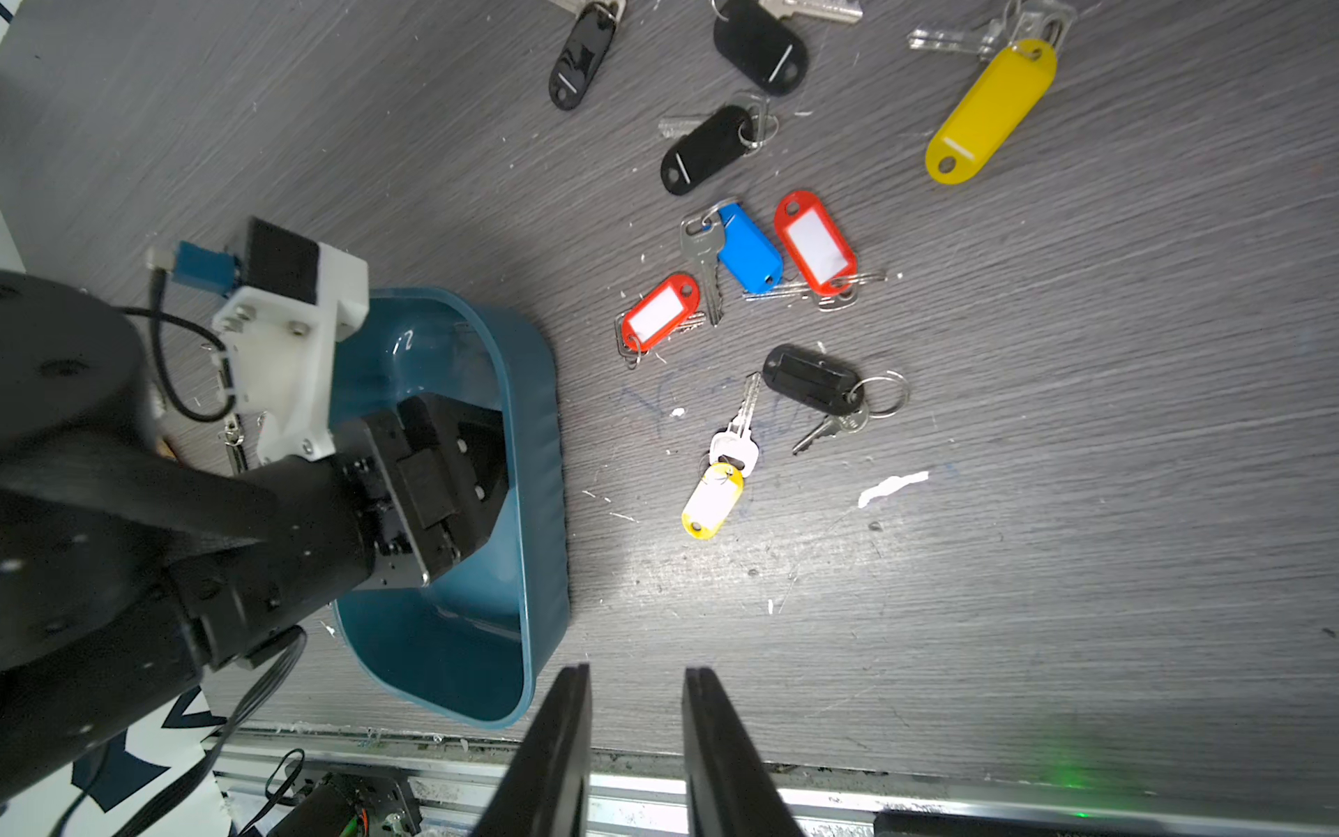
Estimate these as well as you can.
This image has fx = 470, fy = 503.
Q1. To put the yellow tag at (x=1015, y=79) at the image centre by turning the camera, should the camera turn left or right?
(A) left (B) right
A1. (B) right

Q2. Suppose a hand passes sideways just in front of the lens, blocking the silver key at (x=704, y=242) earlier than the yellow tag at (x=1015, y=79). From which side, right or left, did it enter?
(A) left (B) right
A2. (A) left

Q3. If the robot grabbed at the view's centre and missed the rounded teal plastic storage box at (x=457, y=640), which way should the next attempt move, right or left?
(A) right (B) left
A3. (B) left

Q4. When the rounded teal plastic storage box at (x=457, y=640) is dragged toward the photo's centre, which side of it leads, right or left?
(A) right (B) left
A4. (A) right

